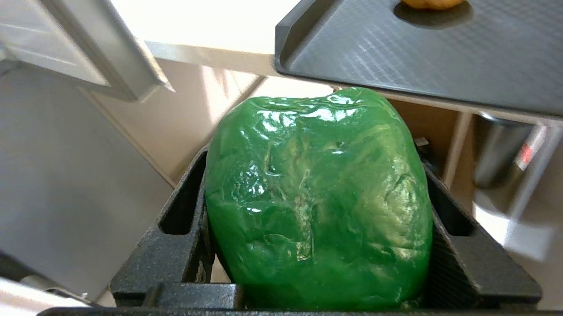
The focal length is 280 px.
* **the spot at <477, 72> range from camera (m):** 0.26
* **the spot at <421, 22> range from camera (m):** 0.33
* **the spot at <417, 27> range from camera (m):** 0.32
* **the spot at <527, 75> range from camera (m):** 0.24
